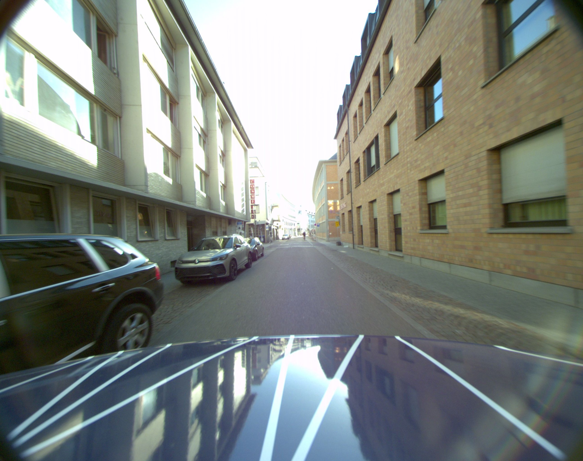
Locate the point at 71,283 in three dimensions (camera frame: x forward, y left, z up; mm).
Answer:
(2234, 2411, -551)

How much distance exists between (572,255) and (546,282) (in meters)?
0.69

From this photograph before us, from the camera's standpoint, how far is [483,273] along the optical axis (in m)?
5.42

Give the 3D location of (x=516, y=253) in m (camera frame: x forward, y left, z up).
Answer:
(4.56, -4.99, -0.45)

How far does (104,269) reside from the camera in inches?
105

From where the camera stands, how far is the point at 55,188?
4889 millimetres

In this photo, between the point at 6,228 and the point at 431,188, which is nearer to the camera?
the point at 6,228

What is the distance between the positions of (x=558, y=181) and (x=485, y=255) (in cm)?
206

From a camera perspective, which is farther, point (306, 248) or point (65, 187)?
point (306, 248)

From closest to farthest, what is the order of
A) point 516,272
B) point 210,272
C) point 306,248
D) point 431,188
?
point 516,272 → point 210,272 → point 431,188 → point 306,248

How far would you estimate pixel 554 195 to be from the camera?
4119 millimetres

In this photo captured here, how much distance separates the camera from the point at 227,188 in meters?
17.7

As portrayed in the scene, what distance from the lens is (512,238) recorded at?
4935 mm

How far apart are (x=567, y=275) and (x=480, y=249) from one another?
5.85ft

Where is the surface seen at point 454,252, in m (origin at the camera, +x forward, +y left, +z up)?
(6.41, -5.05, -0.63)

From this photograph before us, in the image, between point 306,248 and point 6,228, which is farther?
point 306,248

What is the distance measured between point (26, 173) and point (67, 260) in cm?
352

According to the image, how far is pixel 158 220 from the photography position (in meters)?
8.88

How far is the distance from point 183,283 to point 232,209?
39.8ft

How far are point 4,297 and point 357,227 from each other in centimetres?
1733

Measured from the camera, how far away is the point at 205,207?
1294 cm

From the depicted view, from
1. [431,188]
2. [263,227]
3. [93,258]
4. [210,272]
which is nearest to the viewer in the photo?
[93,258]

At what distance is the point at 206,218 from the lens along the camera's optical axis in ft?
45.6
